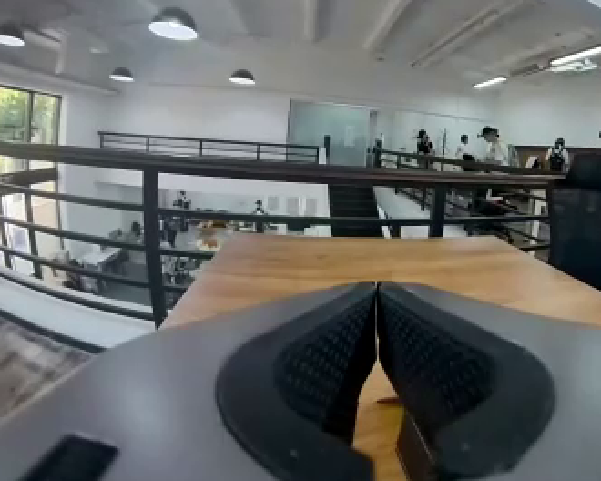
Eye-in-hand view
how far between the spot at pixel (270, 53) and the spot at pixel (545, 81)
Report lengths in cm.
Roughly 621 centimeters.
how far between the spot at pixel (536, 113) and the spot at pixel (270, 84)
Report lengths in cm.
Roughly 602 centimeters.
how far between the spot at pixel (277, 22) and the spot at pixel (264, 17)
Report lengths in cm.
Roughly 33 centimeters.
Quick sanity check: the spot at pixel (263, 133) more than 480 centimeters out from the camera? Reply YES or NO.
YES
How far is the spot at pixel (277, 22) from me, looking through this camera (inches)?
179 inches, roughly.
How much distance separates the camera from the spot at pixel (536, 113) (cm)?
The spot at pixel (536, 113) sits about 392 centimeters away.
